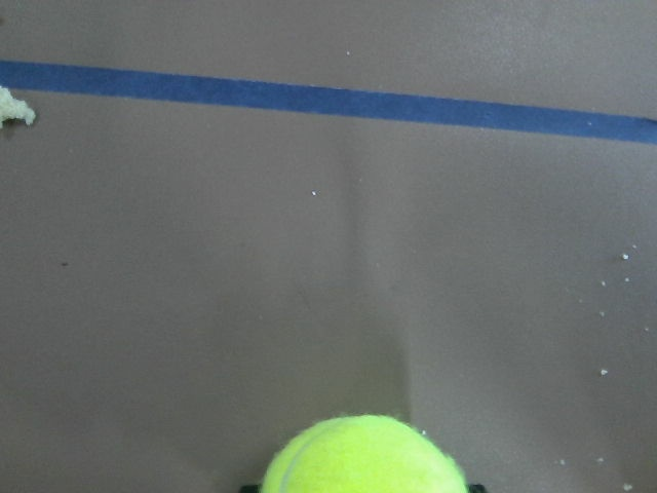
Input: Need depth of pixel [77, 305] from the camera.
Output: 167 mm
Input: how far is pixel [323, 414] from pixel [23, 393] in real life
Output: 106 mm
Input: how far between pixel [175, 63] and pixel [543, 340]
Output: 170 mm
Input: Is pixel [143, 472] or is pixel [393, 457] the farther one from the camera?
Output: Pixel [143, 472]
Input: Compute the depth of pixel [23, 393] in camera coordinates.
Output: 165 mm
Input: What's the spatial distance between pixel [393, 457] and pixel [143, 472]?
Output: 91 mm
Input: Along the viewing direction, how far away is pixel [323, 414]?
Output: 173 mm
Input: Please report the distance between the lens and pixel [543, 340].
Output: 180 mm
